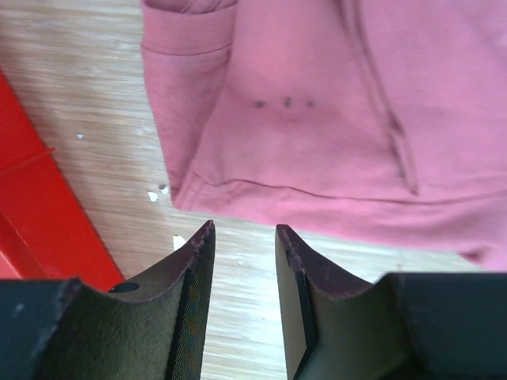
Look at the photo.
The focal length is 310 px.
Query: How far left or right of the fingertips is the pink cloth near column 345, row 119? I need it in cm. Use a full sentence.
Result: Centering the tool tip on the pink cloth calls for a sideways translation of 5.6 cm to the right.
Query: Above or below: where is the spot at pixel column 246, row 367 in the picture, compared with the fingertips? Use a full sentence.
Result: The spot at pixel column 246, row 367 appears below the fingertips in the picture.
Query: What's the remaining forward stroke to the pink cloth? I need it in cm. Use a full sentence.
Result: Moving straight along its axis, the tool tip reaches the level of the pink cloth after 6.2 cm.
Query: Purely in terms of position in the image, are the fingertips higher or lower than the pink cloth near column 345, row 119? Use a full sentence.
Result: In the image, the fingertips appear lower than the pink cloth near column 345, row 119.
